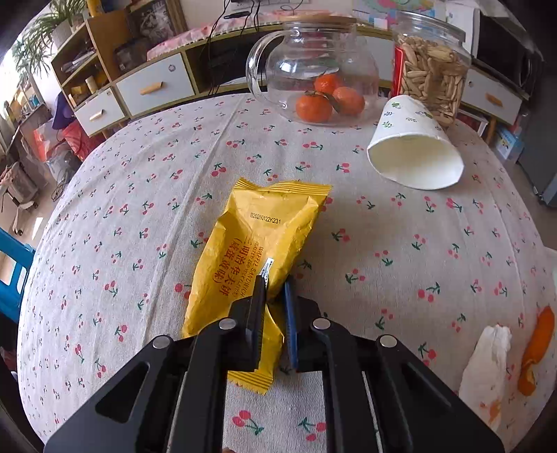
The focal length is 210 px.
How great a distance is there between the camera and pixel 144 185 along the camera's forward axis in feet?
0.638

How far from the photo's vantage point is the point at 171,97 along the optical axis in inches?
26.69

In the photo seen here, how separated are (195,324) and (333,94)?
241 millimetres

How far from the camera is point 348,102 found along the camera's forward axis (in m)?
0.197

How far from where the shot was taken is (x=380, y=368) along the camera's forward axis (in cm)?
5.6

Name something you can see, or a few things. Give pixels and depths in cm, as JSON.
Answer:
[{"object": "yellow wrapper", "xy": [265, 237], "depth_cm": 12.9}, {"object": "cherry-patterned cream counter", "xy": [139, 195], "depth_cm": 18.7}]

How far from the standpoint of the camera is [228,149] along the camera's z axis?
203 mm

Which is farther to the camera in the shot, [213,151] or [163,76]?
[163,76]

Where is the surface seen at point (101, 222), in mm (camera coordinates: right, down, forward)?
(-191, -9, 180)

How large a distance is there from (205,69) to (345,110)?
0.725 metres

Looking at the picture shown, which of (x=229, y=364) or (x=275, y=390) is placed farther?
(x=275, y=390)

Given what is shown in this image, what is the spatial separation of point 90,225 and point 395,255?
0.983 feet

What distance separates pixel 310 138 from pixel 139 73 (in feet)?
2.848

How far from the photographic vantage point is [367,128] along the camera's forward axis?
0.660 ft

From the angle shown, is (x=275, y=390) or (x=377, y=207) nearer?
(x=275, y=390)

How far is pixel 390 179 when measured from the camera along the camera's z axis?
0.519 feet

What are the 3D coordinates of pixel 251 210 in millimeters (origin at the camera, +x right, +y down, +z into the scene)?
(-14, -13, 136)

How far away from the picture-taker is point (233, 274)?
126 mm
